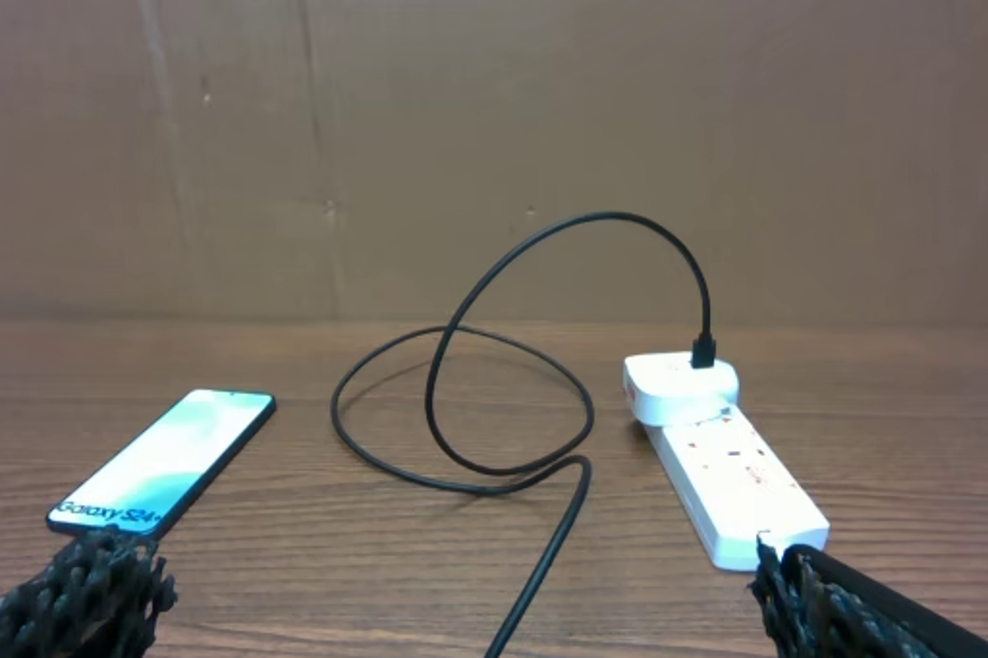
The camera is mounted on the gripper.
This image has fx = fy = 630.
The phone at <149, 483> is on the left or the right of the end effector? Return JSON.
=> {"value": "left"}
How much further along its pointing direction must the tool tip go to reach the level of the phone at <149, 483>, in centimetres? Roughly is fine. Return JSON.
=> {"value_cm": 25}
